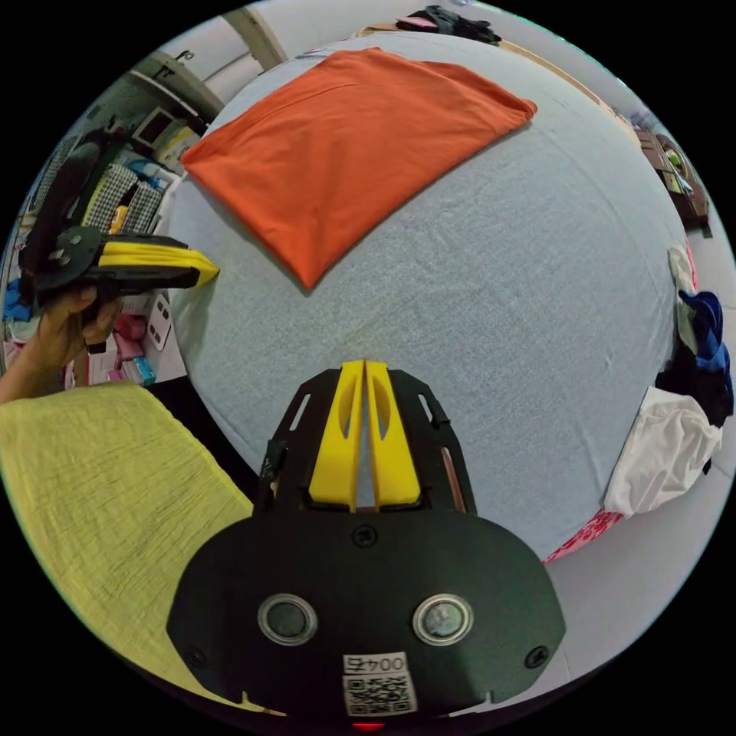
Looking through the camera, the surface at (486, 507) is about 29.6 centimetres away.
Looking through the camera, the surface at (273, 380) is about 29.3 centimetres away.
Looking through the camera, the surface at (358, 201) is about 22.7 centimetres away.
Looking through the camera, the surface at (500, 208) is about 22.1 centimetres away.
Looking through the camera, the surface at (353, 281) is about 26.0 centimetres away.
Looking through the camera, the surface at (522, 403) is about 26.4 centimetres away.
